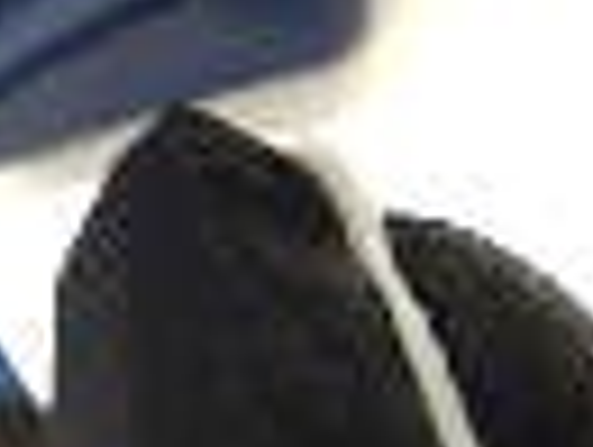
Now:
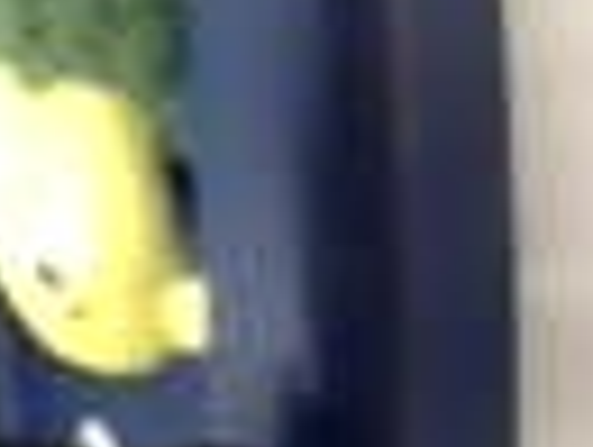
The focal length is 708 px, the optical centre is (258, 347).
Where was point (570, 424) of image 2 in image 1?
out of view
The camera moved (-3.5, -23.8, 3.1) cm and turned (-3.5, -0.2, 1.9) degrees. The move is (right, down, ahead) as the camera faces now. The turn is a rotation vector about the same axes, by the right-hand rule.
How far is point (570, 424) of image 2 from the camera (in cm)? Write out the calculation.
In image 1: out of view, so can't triangulate
Depth by eye: about 14.7 cm
